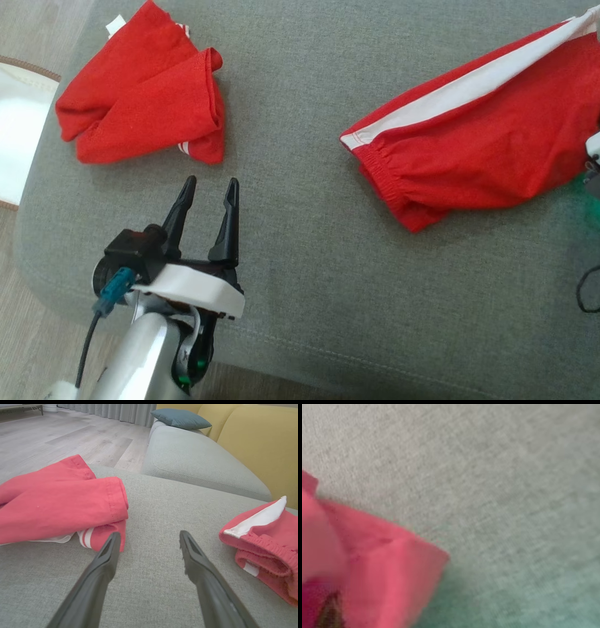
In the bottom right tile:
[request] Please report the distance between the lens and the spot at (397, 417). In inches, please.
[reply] around 6 in
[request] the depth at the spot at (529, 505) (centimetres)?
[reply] around 10 cm
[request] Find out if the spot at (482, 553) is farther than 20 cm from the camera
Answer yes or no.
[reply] no
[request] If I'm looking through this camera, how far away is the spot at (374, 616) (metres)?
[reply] around 0.08 m
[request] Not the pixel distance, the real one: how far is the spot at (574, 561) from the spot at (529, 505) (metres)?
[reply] around 0.02 m
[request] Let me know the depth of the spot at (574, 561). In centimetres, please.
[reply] around 9 cm
